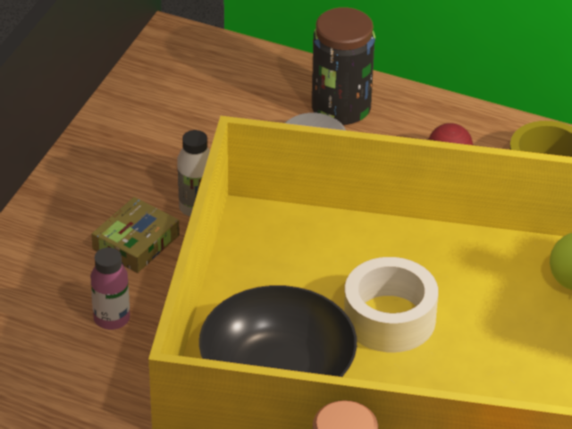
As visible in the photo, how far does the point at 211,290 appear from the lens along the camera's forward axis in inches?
95.47

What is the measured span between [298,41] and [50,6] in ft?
2.241

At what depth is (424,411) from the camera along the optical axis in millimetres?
2169

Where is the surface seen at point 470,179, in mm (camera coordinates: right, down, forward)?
(218, -42, 2462)

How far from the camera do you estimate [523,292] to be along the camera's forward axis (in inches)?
95.63

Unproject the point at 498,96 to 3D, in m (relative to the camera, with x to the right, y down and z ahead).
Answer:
(0.307, -0.171, 3.018)

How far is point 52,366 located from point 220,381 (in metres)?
0.244

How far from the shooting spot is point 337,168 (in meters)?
2.486

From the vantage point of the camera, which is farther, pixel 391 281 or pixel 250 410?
pixel 391 281

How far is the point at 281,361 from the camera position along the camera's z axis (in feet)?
7.675

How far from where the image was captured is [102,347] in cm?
236.2

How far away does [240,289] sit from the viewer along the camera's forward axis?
242.8 centimetres

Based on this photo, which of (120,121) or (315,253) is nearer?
(315,253)

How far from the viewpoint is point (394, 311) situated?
2404 mm

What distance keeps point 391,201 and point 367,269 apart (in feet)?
0.488

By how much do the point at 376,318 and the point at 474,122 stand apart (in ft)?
1.391

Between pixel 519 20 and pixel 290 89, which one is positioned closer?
pixel 290 89

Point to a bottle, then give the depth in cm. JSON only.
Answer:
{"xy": [191, 168], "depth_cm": 246.9}
